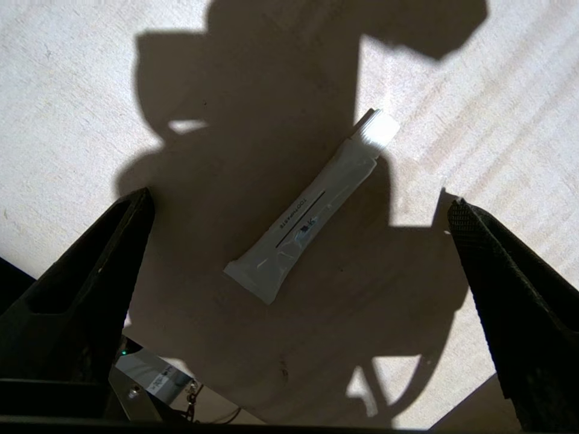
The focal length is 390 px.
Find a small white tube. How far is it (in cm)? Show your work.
Pixel: (259, 270)
Edge pixels: (246, 288), (380, 111)
Size in the image = √((380 − 246)² + (288 − 111)²) = 222 px
True size ≈ 7.3 cm
Depth = focal length × true size / size in the image = 390 × 7.3 / 222 = 12.8 cm
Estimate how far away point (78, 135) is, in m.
0.12
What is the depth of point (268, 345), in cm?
14.9
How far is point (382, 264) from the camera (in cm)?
14.0
